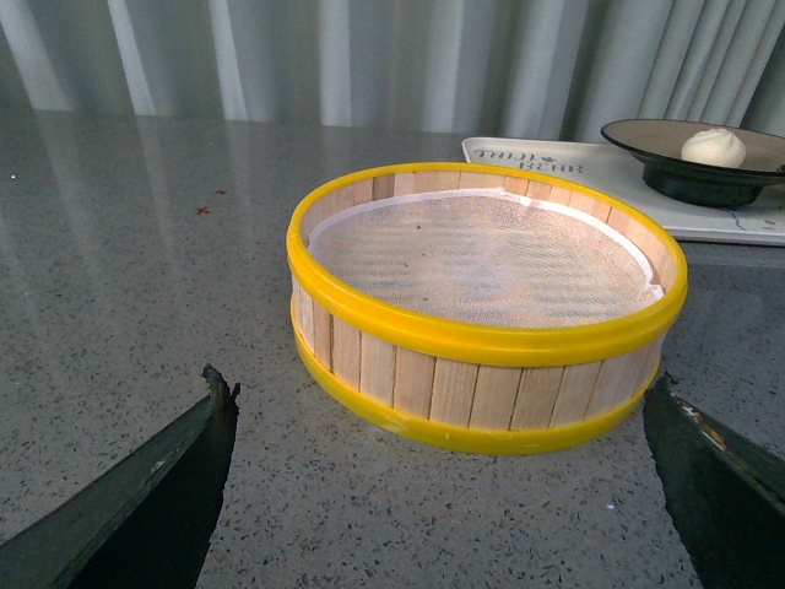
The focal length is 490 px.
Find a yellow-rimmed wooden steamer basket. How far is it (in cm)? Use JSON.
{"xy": [443, 381], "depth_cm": 20.4}
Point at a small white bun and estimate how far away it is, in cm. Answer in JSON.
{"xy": [715, 146], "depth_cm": 46.4}
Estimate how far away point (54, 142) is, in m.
0.603
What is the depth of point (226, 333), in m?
0.291
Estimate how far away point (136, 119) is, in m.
0.713
